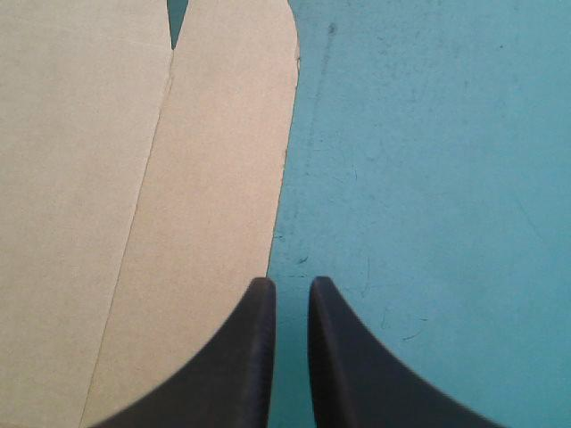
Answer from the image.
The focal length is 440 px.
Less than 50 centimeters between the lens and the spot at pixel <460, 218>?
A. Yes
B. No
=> A
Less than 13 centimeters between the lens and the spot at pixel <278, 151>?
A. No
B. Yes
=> A
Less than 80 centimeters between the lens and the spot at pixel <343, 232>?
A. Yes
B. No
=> A
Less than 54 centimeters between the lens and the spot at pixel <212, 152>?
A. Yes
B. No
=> A
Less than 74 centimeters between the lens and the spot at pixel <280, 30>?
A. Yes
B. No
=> A
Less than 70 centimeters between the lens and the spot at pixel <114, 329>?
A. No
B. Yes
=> B
